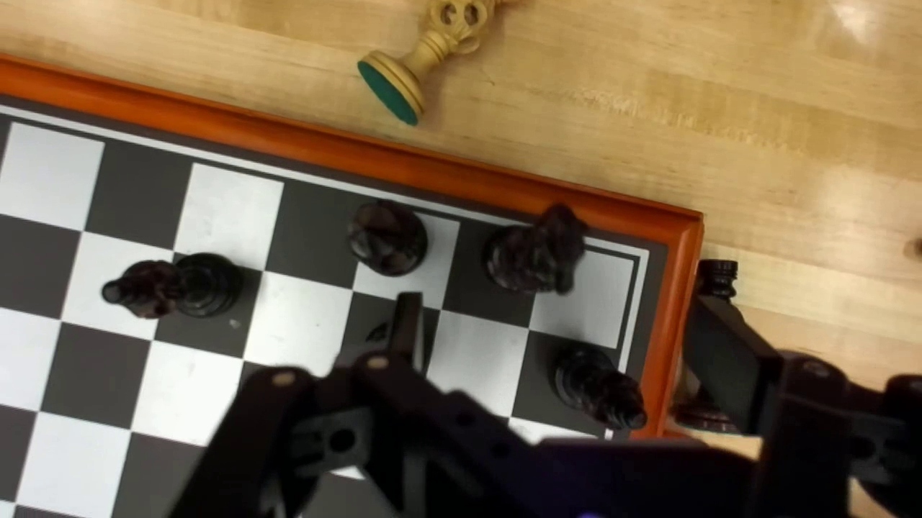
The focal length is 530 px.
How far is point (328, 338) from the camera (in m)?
0.230
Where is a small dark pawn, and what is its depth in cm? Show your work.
Pixel: (600, 391)
Edge pixels: (588, 414), (614, 367)
Span in pixels = sqrt((614 - 588)**2 + (414 - 367)**2) = 54 px
Real span ~ 1.9 cm
Distance from the camera = focal length * real span / span in pixels = 530 * 1.9 / 54 = 18.6 cm
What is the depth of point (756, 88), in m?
0.259
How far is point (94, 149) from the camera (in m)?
0.229
